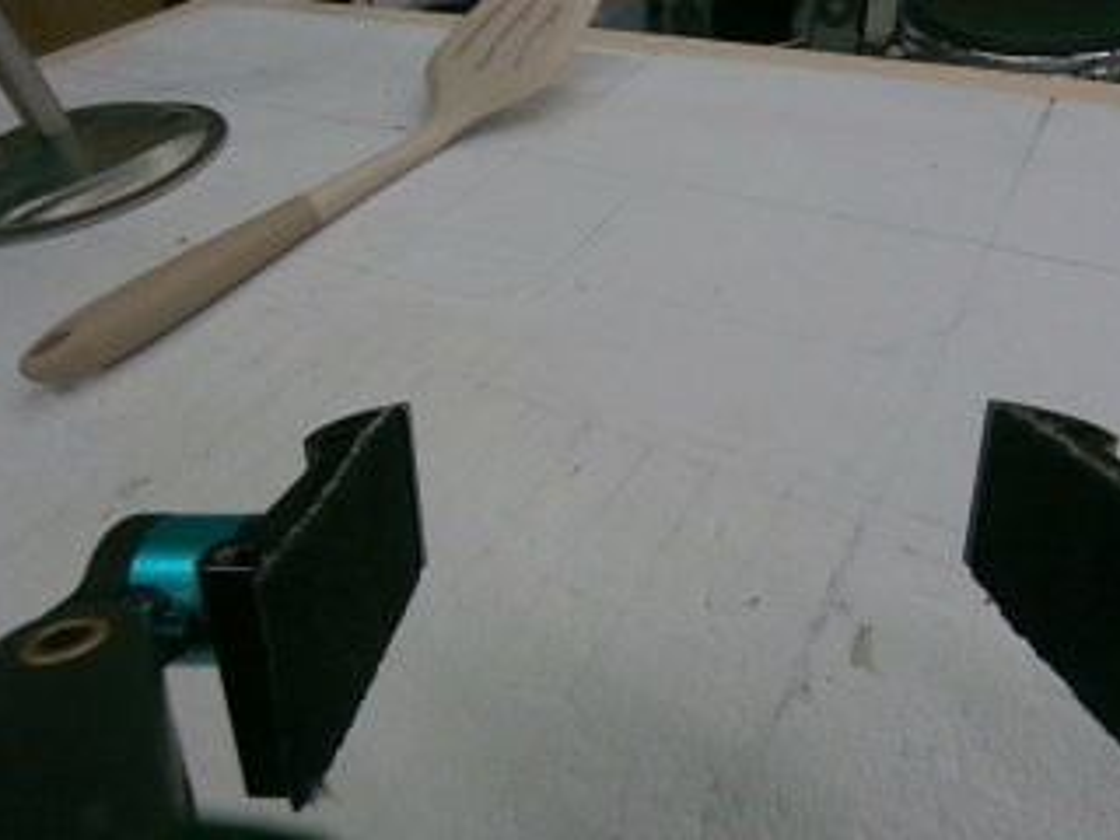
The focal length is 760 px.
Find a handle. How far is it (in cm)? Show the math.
Position in the image: (148, 306)
Edge pixels: (29, 377), (314, 206)
Size in the image = √((314 - 29)² + (377 - 206)²) = 332 px
Physical size ≈ 11.6 cm
Depth = focal length × physical size / size in the image = 760 × 11.6 / 332 = 26.6 cm
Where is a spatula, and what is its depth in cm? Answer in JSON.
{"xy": [505, 50], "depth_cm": 36.4}
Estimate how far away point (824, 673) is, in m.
0.158
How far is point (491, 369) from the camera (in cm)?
23.8
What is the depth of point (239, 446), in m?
0.224
